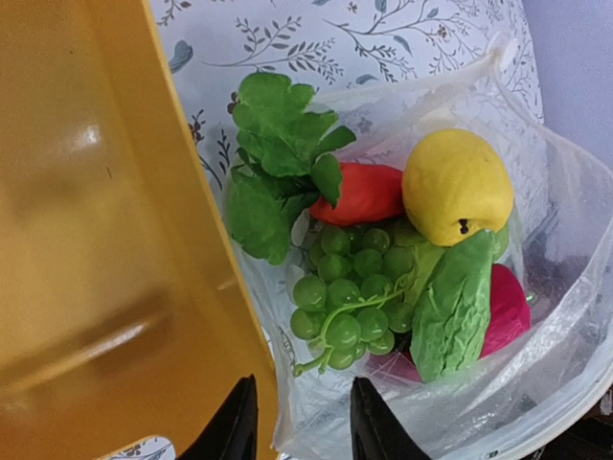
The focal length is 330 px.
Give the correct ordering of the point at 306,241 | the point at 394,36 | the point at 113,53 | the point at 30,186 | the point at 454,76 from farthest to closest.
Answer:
the point at 454,76
the point at 394,36
the point at 306,241
the point at 30,186
the point at 113,53

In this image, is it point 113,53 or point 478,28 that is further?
point 478,28

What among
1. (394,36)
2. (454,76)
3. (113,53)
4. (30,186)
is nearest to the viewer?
(113,53)

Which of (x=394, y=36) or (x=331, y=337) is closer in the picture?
(x=331, y=337)

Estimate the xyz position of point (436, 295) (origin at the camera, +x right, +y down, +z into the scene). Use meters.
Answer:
(0.060, 0.031, 0.137)

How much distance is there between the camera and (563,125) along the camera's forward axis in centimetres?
46.8

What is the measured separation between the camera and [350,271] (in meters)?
0.19

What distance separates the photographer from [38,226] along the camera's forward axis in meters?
0.14

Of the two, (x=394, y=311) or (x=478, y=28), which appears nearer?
(x=394, y=311)

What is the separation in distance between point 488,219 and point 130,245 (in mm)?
213

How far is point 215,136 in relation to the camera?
7.66 inches

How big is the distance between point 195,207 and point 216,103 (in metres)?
0.12

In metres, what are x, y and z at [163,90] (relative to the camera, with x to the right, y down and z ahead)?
(-0.036, -0.035, 0.075)

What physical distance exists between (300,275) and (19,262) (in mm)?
186

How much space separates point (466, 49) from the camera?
1.017 feet

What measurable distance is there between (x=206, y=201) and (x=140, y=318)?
143 mm

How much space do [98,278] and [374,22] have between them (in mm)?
285

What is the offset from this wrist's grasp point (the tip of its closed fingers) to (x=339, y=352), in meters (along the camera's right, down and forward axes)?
(0.019, 0.015, 0.070)

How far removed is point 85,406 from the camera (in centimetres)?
15.2

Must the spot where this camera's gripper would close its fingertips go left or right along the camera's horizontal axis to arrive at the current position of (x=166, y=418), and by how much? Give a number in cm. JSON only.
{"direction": "left", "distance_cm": 7.5}

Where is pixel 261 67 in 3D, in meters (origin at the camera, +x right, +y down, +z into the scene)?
(-0.028, -0.106, 0.200)

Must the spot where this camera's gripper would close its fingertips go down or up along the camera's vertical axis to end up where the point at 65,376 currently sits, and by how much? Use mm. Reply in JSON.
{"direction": "down", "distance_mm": 46}

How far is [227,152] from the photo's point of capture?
200 mm

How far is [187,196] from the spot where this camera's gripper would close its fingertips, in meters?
0.07

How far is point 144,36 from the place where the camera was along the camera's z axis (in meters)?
0.07

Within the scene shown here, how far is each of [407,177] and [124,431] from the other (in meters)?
0.23

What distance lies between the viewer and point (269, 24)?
196mm
